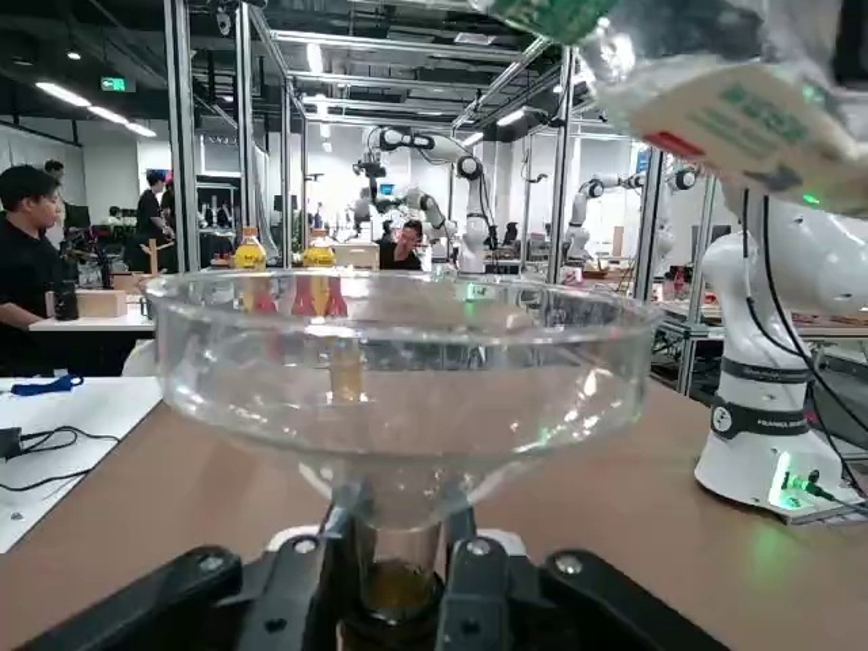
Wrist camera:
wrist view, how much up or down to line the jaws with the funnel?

Up: 47mm

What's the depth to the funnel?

97mm

